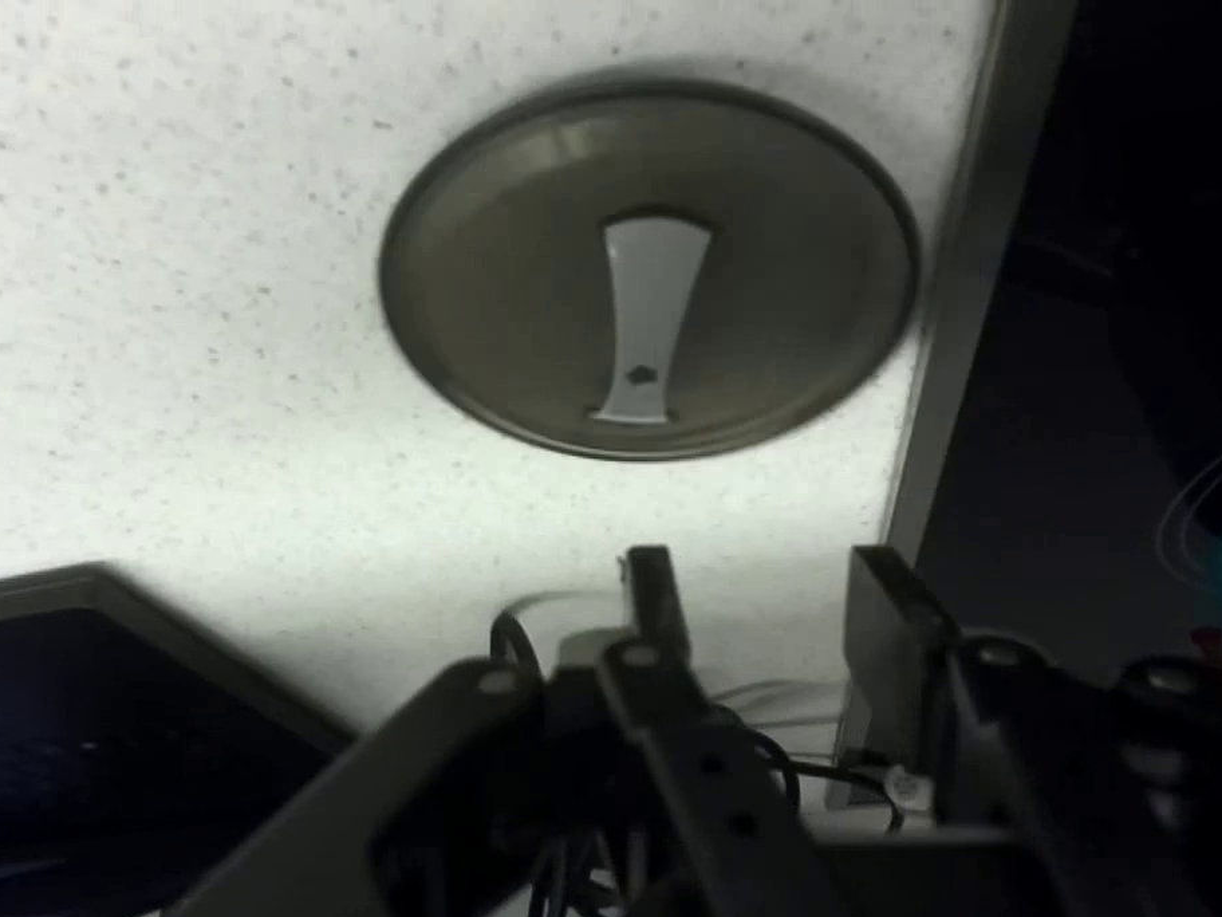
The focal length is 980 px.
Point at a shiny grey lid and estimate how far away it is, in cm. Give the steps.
Location: (653, 243)
Endpoints: (381, 282), (917, 259)
Apparent span = √((917 − 381)² + (282 − 259)²) = 536 px
Real span ≈ 11.2 cm
Depth = focal length × real span ÷ apparent span = 980 × 11.2 ÷ 536 = 20.5 cm
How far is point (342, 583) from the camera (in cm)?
33.3
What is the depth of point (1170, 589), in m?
0.333
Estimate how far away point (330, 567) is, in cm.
32.2
